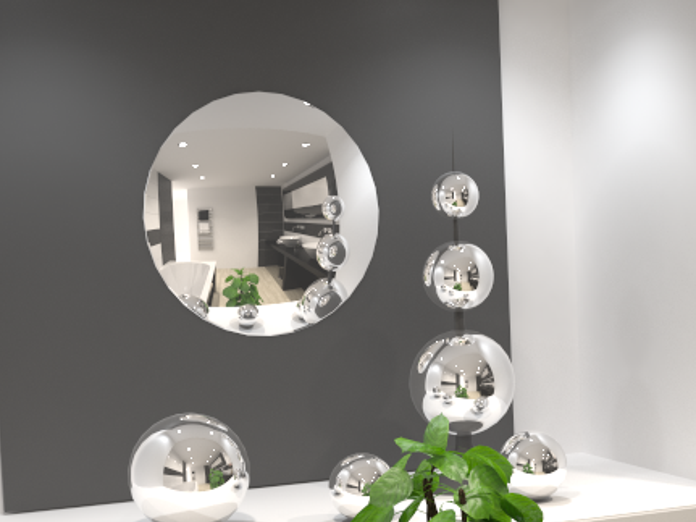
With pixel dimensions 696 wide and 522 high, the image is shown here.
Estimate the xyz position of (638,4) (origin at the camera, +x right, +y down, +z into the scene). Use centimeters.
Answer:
(74, -65, 363)

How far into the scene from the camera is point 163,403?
3586mm

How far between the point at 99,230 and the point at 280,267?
45 centimetres

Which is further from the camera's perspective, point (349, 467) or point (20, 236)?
point (20, 236)

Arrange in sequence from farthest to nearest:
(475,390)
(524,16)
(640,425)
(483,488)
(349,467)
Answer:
(524,16), (640,425), (475,390), (349,467), (483,488)

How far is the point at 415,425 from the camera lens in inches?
150

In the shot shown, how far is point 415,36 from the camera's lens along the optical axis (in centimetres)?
381

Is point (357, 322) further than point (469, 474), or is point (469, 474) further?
point (357, 322)

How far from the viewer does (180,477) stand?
2987 mm

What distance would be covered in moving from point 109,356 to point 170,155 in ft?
1.69

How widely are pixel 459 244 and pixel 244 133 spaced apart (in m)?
0.61

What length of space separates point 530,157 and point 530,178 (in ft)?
0.19

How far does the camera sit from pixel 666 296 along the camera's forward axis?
3.56 meters

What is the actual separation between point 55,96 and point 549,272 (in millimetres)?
1409

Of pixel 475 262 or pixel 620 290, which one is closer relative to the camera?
pixel 475 262

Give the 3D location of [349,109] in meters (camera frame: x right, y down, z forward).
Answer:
(0.01, -0.39, 3.75)

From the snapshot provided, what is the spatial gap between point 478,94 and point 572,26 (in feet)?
1.13

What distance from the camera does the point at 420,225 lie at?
150 inches

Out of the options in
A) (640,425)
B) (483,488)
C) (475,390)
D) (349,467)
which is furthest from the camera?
(640,425)

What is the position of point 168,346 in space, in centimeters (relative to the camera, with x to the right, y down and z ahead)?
(-45, 21, 359)

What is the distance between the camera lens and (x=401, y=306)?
3.80 meters

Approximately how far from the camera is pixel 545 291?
13.0 feet

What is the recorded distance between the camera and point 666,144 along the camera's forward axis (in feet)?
11.6
